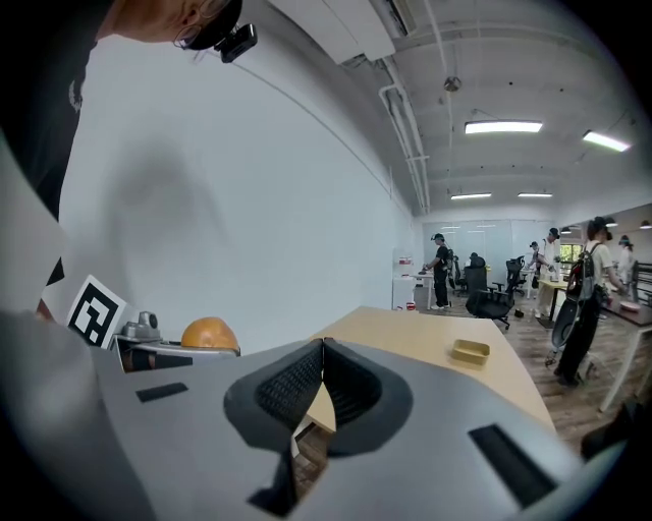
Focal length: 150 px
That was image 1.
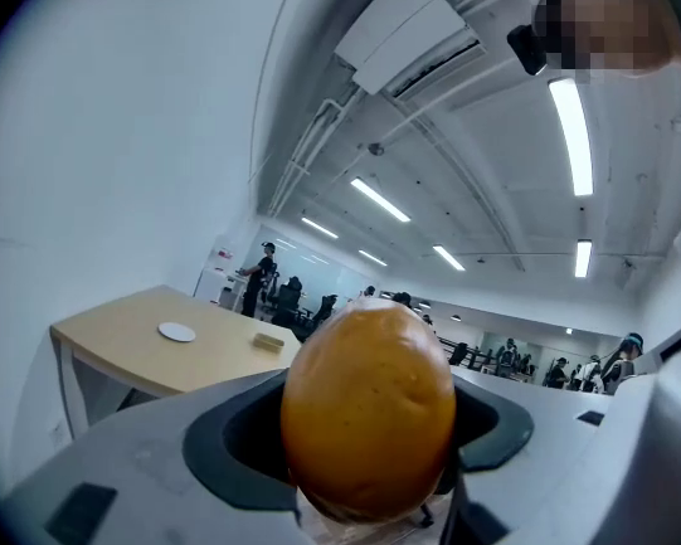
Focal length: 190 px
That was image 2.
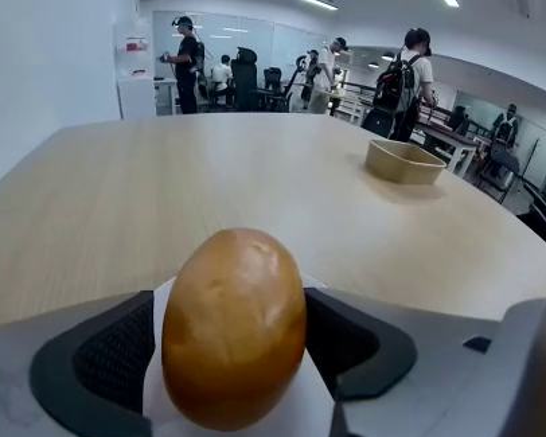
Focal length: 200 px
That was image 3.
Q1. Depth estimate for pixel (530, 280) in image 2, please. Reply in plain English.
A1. Its depth is about 3.31 metres.

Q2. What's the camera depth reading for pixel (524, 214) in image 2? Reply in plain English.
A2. Close to 2.22 metres.

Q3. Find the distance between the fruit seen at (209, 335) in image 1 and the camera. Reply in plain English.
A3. About 0.12 metres from the camera.

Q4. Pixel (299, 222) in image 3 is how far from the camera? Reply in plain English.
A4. Somewhere near 0.22 metres.

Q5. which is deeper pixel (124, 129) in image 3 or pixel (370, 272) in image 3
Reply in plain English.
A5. Probably pixel (124, 129) in image 3.

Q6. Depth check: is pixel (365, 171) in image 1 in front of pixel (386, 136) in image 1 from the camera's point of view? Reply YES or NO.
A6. YES

